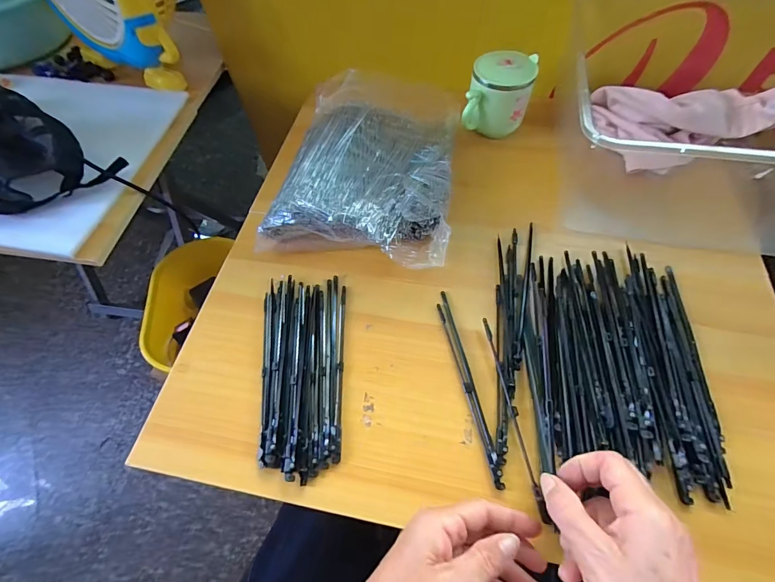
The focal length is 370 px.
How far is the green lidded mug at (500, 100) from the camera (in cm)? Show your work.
Endpoints: (510, 50), (488, 137)
Real size ≈ 12.1 cm
Apparent size = √((510 - 488)² + (137 - 50)²) = 90 px
Depth = focal length × real size / apparent size = 370 × 12.1 / 90 = 49.7 cm
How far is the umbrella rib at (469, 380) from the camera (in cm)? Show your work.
Endpoints: (440, 294), (503, 490)
Real size ≈ 19.4 cm
Apparent size = √((503 - 440)² + (490 - 294)²) = 206 px
Depth = focal length × real size / apparent size = 370 × 19.4 / 206 = 34.8 cm
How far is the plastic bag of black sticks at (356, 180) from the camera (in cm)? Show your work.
Endpoints: (262, 218), (448, 241)
Real size ≈ 23.2 cm
Apparent size = √((448 - 262)² + (241 - 218)²) = 187 px
Depth = focal length × real size / apparent size = 370 × 23.2 / 187 = 45.9 cm
